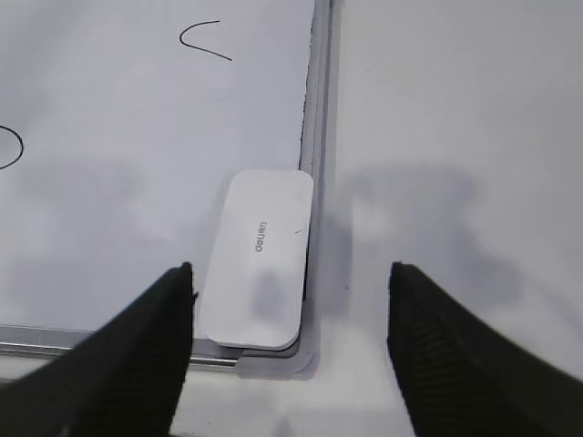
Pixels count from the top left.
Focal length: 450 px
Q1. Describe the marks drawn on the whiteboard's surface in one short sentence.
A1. There are a couple of thin, dark curved lines drawn on it.

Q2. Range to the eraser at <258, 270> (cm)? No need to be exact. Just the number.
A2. 28

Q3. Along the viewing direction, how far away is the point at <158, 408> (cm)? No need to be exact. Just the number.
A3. 9

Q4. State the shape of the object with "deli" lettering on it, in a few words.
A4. Rectangle with rounded corners

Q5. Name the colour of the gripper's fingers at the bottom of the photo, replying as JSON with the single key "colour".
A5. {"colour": "black"}

